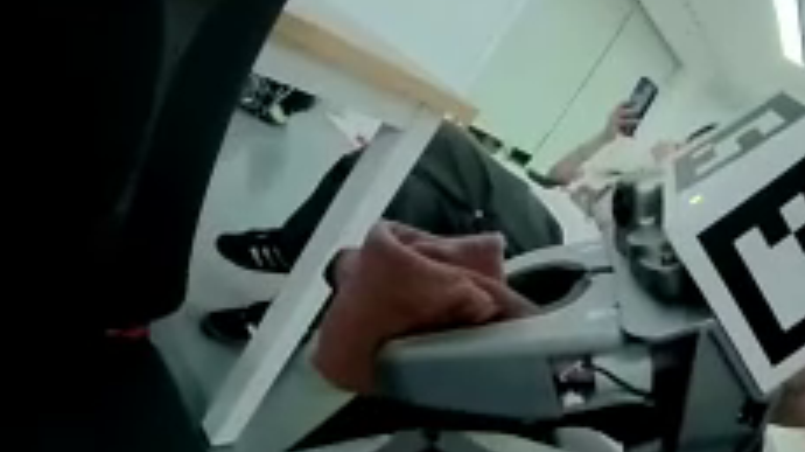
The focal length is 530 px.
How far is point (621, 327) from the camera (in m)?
0.169
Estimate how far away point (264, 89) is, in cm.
255.7
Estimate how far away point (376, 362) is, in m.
0.206
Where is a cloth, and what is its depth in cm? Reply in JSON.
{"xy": [414, 292], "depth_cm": 20.2}
